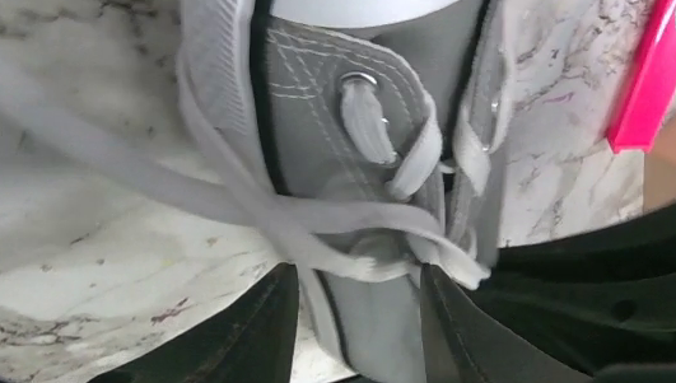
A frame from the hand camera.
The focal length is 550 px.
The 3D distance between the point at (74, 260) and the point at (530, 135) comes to 22 cm.
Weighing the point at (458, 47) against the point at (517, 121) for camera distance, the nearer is the point at (458, 47).
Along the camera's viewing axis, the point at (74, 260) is 17 cm out.
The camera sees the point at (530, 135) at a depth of 28 cm.
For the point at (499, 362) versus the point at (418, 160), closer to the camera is the point at (499, 362).
